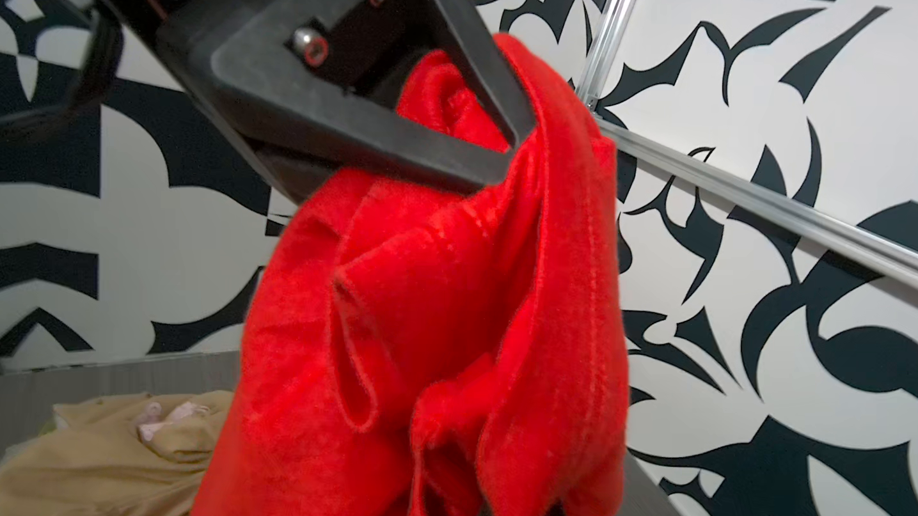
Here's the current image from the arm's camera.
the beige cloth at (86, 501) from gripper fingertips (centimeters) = 36.3
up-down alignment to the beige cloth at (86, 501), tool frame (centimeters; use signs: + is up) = -18.2
